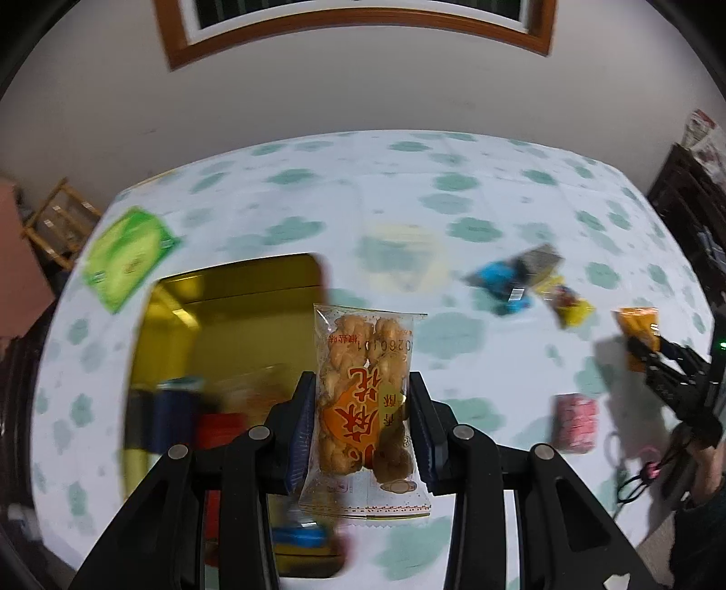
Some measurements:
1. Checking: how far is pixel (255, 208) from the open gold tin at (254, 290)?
5.7 inches
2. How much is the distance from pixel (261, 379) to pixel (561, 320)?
11.6 inches
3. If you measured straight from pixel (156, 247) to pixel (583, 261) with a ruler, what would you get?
21.7 inches
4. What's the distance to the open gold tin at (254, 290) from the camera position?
10.0 inches
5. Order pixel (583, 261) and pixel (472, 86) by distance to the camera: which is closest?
pixel (583, 261)
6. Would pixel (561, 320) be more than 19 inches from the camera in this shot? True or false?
false
